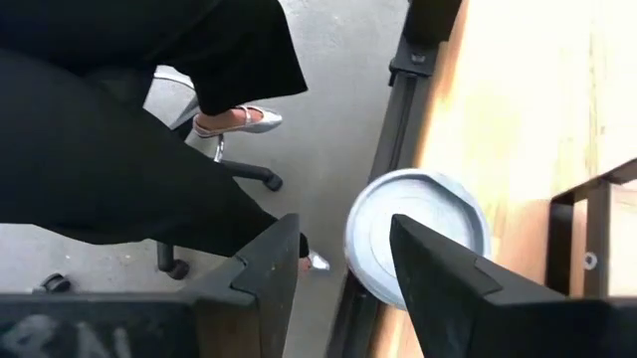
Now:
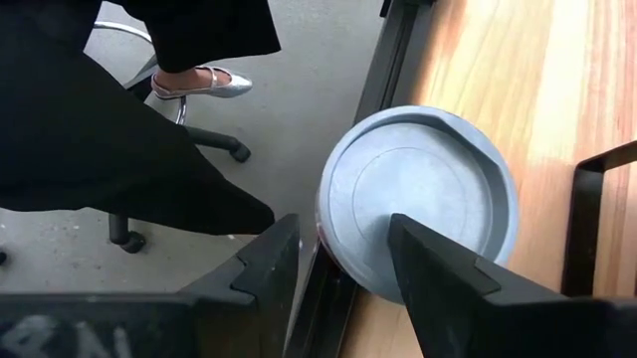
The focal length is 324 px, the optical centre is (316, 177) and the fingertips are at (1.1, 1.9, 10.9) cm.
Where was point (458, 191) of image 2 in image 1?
[448, 228]
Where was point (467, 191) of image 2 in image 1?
[454, 228]
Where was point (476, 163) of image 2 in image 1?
[460, 205]
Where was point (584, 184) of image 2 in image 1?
[559, 215]
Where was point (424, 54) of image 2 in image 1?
[423, 118]
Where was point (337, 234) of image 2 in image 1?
[361, 263]
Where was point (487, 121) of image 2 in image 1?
[476, 167]
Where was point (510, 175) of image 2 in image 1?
[484, 216]
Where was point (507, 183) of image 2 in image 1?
[482, 223]
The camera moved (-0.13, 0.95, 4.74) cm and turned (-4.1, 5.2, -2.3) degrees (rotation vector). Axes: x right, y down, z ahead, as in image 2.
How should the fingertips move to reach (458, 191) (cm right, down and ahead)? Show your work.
In image 1: (448, 228)
Lens distortion: small
Corrected for the turn = (448, 228) rotated by (4.1, -5.2, 2.3) degrees = (412, 208)
Shift in x = 412 − 458 = -46 px
Pixels from centre = 412 − 316 = 96 px
Depth = (focal length × move right − pixels from centre × move ahead) ÷ shift = (324 × (-0.13) − 96 × 4.74) ÷ (-46) = (-42.12 − 455.04) ÷ (-46) = -497.16 ÷ (-46) = 10.8 cm
Right of the camera = (x − centre x) × depth ÷ focal length = (458 − 316) × 10.8 ÷ 324 = 4.7 cm
Down from the camera = (y − centre y) × depth ÷ focal length = (191 − 177) × 10.8 ÷ 324 = 0.5 cm
Offset = (right, down, depth) − fingertips = (4.7, 0.5, 10.8) − (1.1, 1.9, 10.9) = (3.6, -1.4, -0.1) cm
Between the fingers? maybe
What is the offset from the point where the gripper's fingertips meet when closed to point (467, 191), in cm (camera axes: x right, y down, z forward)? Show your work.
In image 1: (454, 228)
Lens distortion: small
Corrected for the turn = (454, 228) rotated by (4.1, -5.2, 2.3) degrees = (418, 208)
Shift in x = 418 − 467 = -49 px
Pixels from centre = 418 − 316 = 102 px
Depth = (focal length × move right − pixels from centre × move ahead) ÷ shift = (324 × (-0.13) − 102 × 4.74) ÷ (-49) = (-42.12 − 483.48) ÷ (-49) = -525.6 ÷ (-49) = 10.7 cm
Right of the camera = (x − centre x) × depth ÷ focal length = (467 − 316) × 10.7 ÷ 324 = 5.0 cm
Down from the camera = (y − centre y) × depth ÷ focal length = (191 − 177) × 10.7 ÷ 324 = 0.5 cm
Offset = (right, down, depth) − fingertips = (5.0, 0.5, 10.7) − (1.1, 1.9, 10.9) = (3.9, -1.4, -0.2) cm
Between the fingers? maybe
